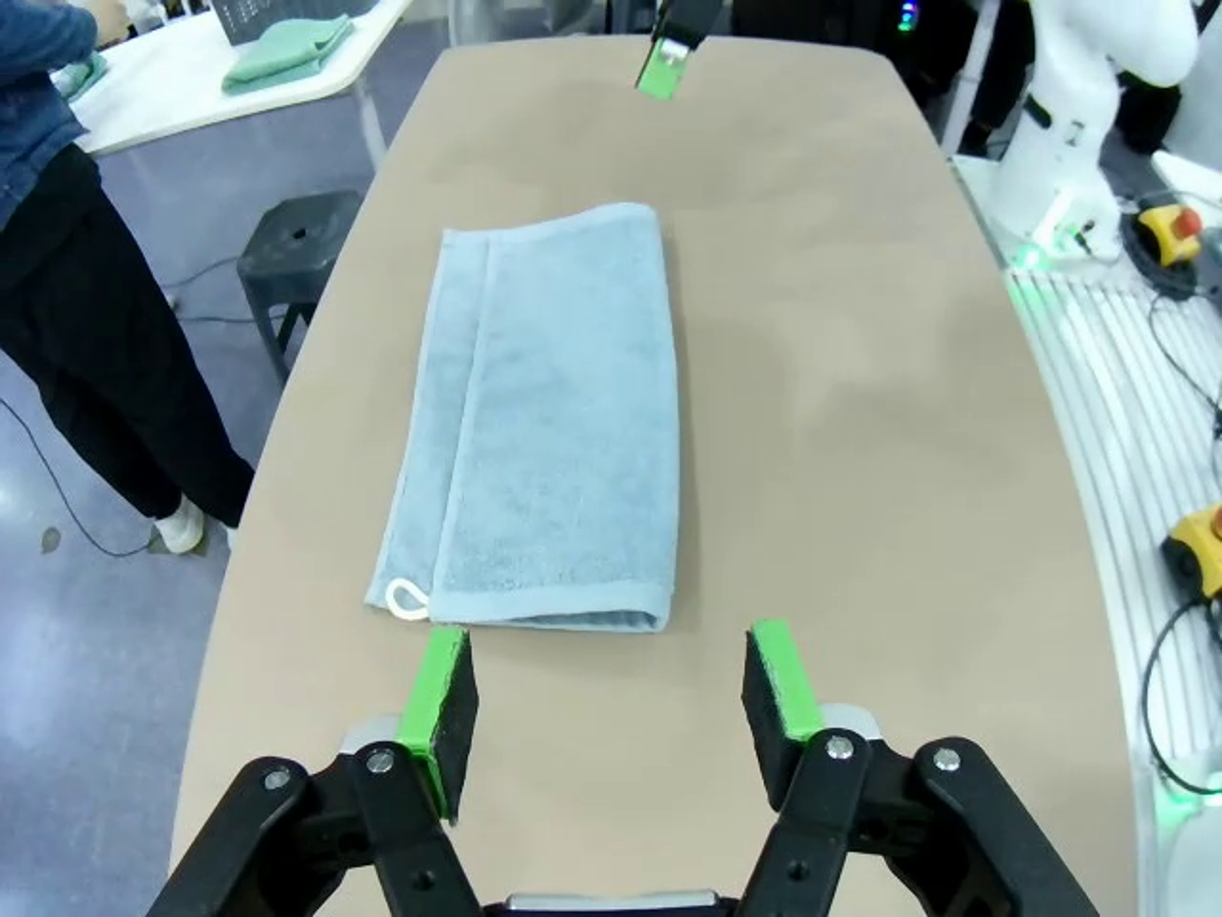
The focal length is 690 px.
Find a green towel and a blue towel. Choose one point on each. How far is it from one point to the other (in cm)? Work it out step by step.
Green towel: at (294, 48), depth ≈ 79.1 cm
Blue towel: at (537, 495), depth ≈ 43.8 cm
Difference in the image plane ≈ 74.1 cm
Depth difference = 79.1 - 43.8 = 35.3 cm
Distance = √(difference in the image plane² + depth difference²) = √(74.1² + 35.3²) = 82.1 cm
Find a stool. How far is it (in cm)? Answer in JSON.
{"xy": [287, 262], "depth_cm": 127.9}
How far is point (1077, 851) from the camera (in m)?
0.300
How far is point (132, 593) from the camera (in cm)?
135.5
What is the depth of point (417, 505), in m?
0.439
